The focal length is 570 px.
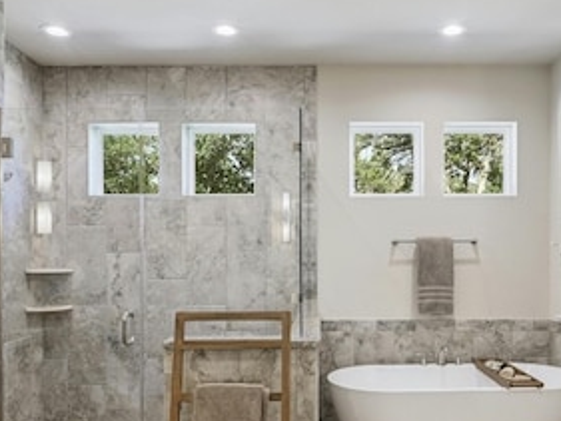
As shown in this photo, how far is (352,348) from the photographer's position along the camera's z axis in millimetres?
3936

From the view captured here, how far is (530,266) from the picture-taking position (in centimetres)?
394

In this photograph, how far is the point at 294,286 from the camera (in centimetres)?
286

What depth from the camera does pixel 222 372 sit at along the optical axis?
2518 mm

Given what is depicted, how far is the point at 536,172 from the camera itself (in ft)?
13.2

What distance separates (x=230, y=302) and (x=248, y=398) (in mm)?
511

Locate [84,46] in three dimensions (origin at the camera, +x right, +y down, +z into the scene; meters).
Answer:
(-1.25, -1.04, 3.91)

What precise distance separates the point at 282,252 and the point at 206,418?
0.89 meters

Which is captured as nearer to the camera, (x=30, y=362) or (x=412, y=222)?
(x=30, y=362)

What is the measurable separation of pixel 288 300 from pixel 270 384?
46cm

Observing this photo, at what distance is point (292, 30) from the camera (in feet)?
11.7

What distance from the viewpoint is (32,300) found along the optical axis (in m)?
2.99

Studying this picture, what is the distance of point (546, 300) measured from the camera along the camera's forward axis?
3904 millimetres

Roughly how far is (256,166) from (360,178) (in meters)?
1.39

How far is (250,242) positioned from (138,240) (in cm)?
55

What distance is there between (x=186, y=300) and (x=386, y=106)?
218 cm

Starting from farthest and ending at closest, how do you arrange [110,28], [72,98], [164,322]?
[72,98] > [110,28] > [164,322]

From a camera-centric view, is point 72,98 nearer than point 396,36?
No

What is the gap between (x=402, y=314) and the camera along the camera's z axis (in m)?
3.96

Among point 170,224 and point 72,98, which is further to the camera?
point 72,98

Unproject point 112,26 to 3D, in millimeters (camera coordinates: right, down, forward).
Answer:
(-977, -1066, 3569)

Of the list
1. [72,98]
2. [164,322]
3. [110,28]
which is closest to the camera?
[164,322]

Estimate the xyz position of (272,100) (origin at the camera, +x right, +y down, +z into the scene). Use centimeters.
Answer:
(-4, -77, 417)
